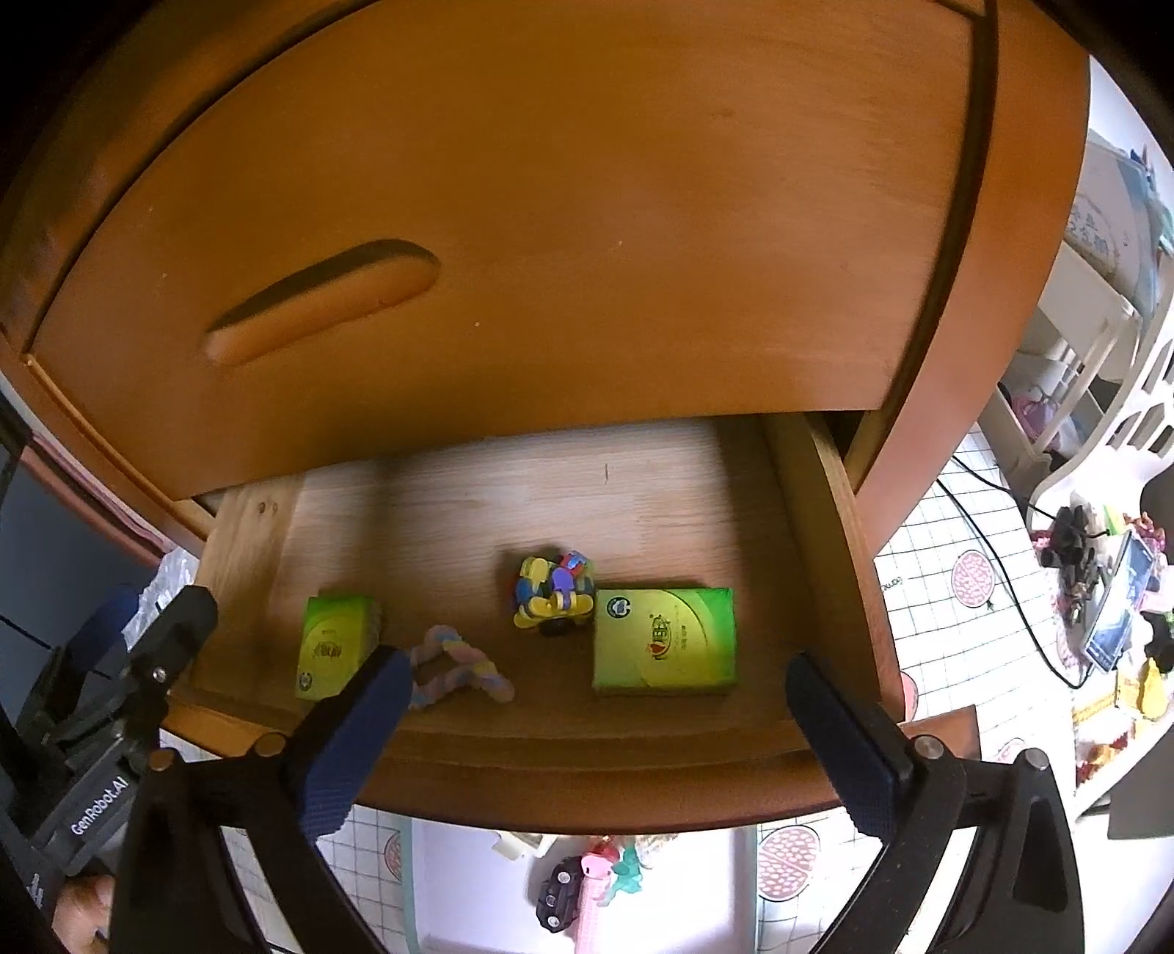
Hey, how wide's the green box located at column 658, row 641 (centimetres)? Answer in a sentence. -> The estimated width of the green box located at column 658, row 641 is 6.2 cm.
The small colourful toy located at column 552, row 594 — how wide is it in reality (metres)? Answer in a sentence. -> The breadth of the small colourful toy located at column 552, row 594 is about 0.036 m.
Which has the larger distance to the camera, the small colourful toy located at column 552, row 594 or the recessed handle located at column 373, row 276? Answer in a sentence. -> In terms of distance to the camera, between the small colourful toy located at column 552, row 594 and the recessed handle located at column 373, row 276 the larger belongs to the small colourful toy.
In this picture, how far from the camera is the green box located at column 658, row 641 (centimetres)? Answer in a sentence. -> The green box located at column 658, row 641 has a depth from the camera of 19.0 cm.
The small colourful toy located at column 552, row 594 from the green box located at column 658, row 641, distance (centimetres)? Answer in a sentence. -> Going straight from the small colourful toy located at column 552, row 594 to the green box located at column 658, row 641 covers 5.1 cm.
